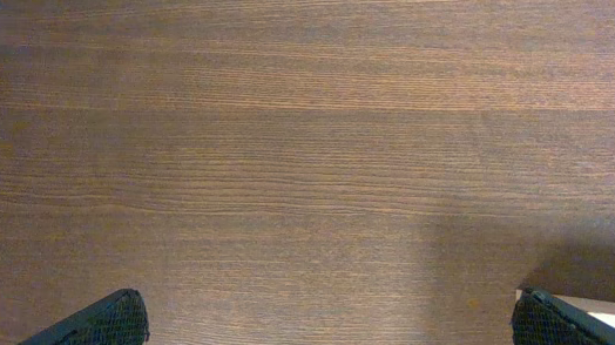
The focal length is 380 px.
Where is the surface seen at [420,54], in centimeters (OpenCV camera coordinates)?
(11.5, -12.0, 37.9)

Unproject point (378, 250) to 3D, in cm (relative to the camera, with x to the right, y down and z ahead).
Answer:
(6.6, 7.3, 35.1)

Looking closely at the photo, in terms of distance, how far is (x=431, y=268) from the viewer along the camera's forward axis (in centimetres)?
34.4

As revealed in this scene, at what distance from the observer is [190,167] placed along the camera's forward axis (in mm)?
382

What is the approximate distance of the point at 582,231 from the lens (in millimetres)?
335

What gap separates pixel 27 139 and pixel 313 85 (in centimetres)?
29.7

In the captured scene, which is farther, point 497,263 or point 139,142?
point 139,142

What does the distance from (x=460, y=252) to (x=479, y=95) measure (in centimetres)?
15.5

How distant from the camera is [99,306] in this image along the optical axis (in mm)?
83

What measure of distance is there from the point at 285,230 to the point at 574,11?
36.8cm

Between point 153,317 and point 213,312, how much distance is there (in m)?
0.056

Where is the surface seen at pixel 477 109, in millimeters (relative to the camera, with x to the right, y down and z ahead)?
(167, -62, 364)

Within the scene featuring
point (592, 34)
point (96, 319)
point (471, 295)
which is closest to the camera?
point (96, 319)

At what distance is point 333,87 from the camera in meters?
0.382

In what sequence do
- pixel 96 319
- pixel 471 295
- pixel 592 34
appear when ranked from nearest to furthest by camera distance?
pixel 96 319 → pixel 471 295 → pixel 592 34

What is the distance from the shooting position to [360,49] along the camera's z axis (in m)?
0.386

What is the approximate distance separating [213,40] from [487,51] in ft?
0.926

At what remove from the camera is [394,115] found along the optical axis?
37.1cm

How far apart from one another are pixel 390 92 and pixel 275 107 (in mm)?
116

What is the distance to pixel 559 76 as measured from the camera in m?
0.361

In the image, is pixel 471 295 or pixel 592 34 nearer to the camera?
pixel 471 295

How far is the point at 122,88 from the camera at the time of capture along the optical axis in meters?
0.404

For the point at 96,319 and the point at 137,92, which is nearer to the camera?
the point at 96,319
